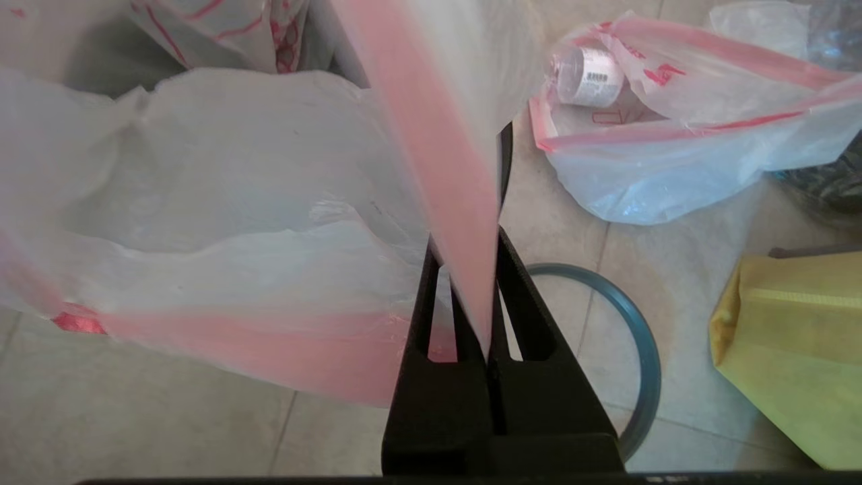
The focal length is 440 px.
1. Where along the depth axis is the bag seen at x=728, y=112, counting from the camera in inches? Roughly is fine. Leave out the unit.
14
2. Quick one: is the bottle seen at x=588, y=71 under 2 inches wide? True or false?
false
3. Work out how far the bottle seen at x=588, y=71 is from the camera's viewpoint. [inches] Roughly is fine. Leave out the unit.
19
